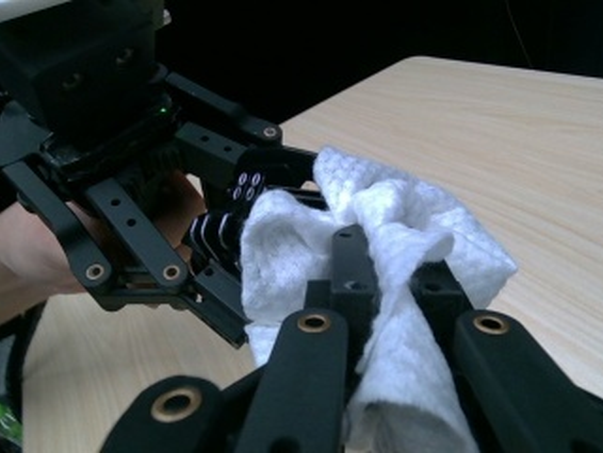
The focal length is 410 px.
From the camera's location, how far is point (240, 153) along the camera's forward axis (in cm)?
16.0

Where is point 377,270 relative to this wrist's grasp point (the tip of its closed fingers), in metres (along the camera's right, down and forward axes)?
(-0.002, 0.003, -0.026)

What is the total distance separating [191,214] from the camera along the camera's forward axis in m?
0.20

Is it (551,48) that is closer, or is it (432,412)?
(432,412)

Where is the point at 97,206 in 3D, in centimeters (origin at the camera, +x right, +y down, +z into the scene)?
(-6.9, -0.7, 14.6)

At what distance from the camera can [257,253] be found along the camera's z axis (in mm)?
104

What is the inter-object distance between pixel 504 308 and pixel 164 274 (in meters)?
0.20

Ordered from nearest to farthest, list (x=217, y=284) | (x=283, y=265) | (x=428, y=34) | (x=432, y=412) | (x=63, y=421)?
(x=432, y=412), (x=283, y=265), (x=217, y=284), (x=63, y=421), (x=428, y=34)

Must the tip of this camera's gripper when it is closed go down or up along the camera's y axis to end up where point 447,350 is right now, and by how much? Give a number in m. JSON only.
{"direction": "down", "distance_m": 0.017}

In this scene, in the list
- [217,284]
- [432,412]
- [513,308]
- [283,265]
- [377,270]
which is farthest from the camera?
[513,308]

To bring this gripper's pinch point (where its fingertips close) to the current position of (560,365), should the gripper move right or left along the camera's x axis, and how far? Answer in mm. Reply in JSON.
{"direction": "right", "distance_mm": 118}

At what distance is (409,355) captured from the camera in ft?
0.22

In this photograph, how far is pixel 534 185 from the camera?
0.32 meters

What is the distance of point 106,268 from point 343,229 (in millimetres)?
78

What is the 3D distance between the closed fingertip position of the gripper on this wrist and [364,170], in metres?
0.03

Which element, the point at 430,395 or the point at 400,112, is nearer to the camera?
the point at 430,395

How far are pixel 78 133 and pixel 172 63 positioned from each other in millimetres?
628

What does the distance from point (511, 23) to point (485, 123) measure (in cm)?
103.4

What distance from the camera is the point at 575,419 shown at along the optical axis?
0.05m

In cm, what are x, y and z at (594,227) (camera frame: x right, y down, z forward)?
(20.2, 0.1, 26.4)

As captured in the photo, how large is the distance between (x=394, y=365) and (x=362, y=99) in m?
0.54

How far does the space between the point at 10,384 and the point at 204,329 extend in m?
0.15

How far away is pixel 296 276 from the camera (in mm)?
105

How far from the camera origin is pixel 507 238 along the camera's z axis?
0.927 ft

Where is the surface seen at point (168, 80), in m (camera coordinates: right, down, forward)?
(-0.053, -0.059, 0.170)

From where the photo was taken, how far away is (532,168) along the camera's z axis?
0.33 meters

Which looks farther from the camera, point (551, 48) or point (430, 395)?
point (551, 48)
